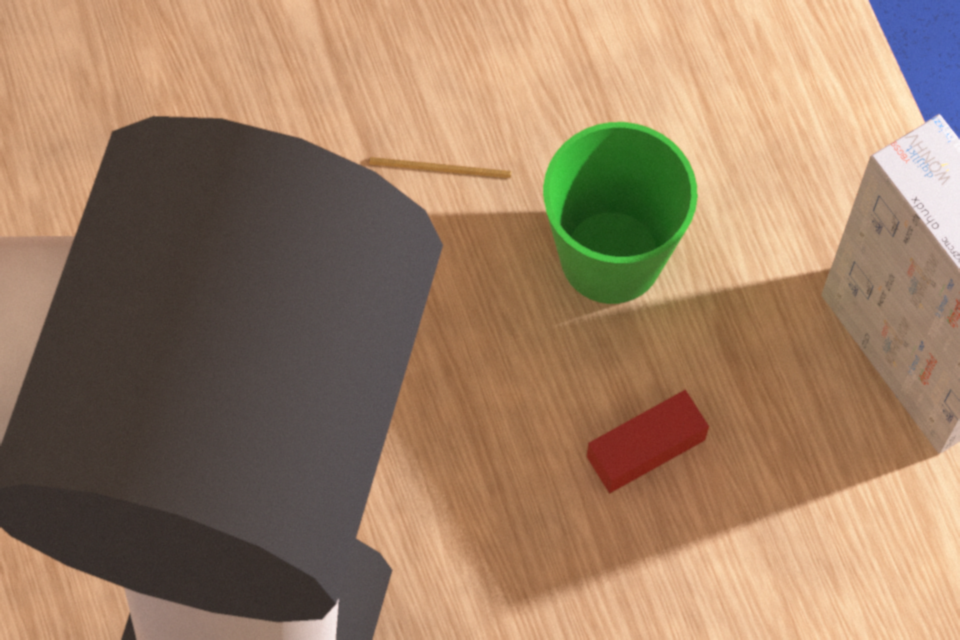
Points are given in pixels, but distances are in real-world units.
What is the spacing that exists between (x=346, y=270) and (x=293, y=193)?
0.077ft

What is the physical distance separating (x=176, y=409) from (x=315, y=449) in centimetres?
3.7

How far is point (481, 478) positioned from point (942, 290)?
241 millimetres

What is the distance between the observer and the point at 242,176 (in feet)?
2.09

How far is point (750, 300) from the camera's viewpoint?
1.22m

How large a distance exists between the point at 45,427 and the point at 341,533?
7.9cm

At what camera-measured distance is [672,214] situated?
1.20m

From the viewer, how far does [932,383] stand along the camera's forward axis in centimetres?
115.4

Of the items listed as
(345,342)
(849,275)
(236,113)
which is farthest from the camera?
(236,113)

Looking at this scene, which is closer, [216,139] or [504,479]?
[216,139]

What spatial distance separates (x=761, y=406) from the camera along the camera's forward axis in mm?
1205

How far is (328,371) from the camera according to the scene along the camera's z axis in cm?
63.1

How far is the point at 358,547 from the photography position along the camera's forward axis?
0.98 meters

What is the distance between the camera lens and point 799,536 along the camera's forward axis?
46.52 inches

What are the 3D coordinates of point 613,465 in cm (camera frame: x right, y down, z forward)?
(6.2, 6.7, 117.2)

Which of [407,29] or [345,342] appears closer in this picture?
[345,342]

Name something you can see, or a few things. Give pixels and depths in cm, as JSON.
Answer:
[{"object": "cup", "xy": [618, 208], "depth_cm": 123.3}]

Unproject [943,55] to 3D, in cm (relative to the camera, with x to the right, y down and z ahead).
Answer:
(36.0, -20.5, 196.3)
